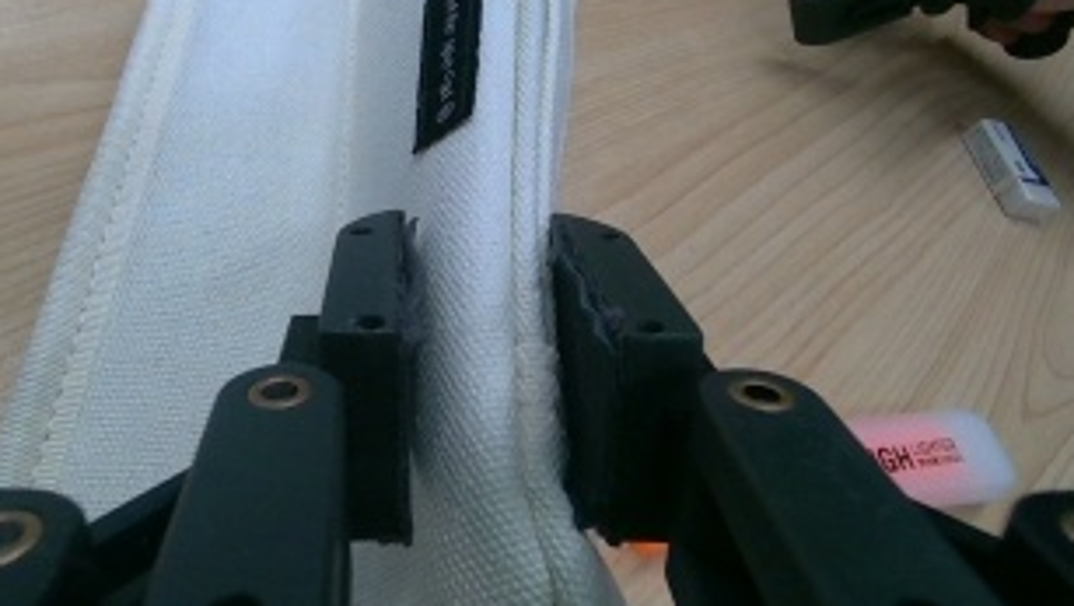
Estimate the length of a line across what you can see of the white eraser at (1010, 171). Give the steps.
Actual span ≈ 4.6 cm
Edge pixels: (979, 121), (1040, 219)
Apparent span = √((1040 - 979)² + (219 - 121)²) = 115 px
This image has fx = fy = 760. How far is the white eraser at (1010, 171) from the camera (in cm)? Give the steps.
Depth = focal length × actual span / apparent span = 760 × 4.6 / 115 = 30.4 cm
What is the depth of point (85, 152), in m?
0.184
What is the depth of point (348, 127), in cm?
20.1
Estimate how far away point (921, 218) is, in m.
0.278
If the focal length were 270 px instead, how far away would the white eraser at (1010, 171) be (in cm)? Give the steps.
Depth = focal length × actual span / apparent span = 270 × 4.6 / 115 = 10.8 cm
